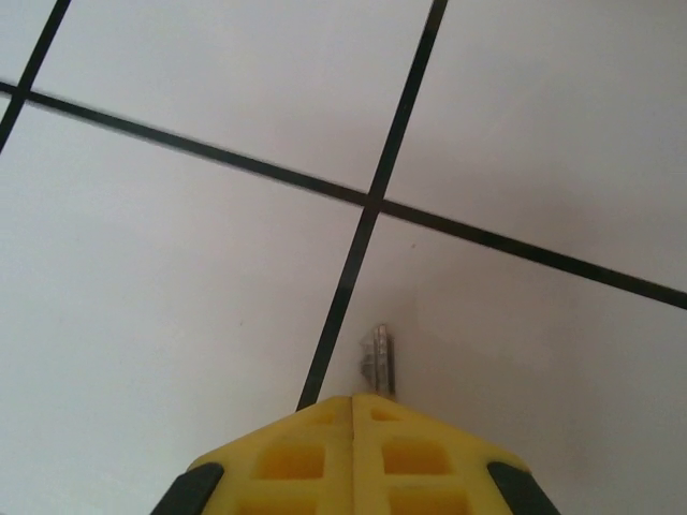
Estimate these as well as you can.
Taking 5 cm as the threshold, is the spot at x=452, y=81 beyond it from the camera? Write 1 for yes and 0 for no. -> 1
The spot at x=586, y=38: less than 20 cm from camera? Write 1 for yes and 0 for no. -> 1
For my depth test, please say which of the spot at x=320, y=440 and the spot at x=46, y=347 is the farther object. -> Of the spot at x=320, y=440 and the spot at x=46, y=347, the one farther from the camera is the spot at x=46, y=347.
